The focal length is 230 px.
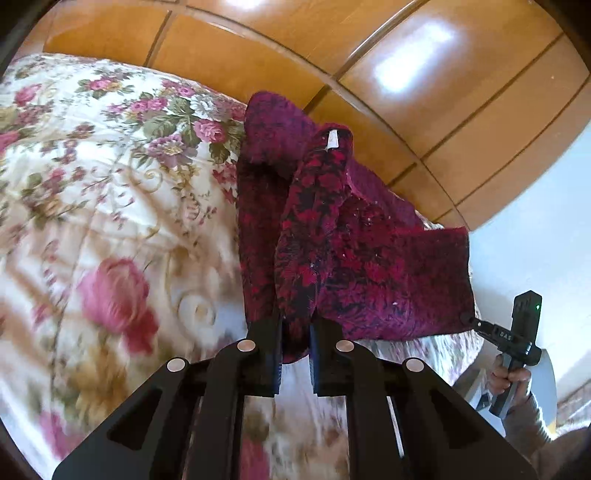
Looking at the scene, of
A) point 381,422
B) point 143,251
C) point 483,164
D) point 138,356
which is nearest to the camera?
point 381,422

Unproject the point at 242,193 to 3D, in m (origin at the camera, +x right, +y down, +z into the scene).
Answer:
(-0.054, -0.056, 0.225)

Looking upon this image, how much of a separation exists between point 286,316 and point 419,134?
68.2 centimetres

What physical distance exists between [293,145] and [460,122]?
0.629 m

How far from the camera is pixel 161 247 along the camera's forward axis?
158mm

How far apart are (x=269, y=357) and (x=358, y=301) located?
12.0cm

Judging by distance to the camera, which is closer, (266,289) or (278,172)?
(266,289)

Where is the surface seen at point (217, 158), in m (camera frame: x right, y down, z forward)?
(-0.096, -0.111, 0.255)

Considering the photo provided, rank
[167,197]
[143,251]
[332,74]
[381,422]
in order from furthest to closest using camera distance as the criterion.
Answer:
[332,74], [167,197], [143,251], [381,422]

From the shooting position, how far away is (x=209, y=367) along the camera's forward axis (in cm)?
6.3

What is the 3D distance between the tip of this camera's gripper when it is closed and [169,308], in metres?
0.088

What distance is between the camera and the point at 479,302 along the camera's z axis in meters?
0.928

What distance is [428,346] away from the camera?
0.326 metres

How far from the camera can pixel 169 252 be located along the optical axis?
0.530 feet

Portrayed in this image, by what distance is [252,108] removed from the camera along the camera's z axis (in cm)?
25.9

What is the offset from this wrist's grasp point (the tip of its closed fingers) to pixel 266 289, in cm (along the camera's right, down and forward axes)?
(-2.0, -0.6, 2.5)

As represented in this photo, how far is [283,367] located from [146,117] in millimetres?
323

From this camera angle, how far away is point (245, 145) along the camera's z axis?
254mm

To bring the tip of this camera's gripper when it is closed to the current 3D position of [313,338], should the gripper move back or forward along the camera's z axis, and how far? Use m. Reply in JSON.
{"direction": "back", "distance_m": 0.047}

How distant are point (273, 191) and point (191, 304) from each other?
5.32 inches

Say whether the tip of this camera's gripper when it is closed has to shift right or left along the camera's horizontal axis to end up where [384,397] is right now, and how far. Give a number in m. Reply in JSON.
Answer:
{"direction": "right", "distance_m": 0.025}

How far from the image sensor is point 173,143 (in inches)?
8.70

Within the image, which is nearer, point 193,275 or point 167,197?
point 193,275

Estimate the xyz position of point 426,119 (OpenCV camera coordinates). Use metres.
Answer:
(0.375, -0.366, 0.494)

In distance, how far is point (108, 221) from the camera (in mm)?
136

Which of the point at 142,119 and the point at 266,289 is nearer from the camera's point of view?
the point at 266,289

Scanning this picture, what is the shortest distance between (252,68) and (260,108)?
23.8 centimetres
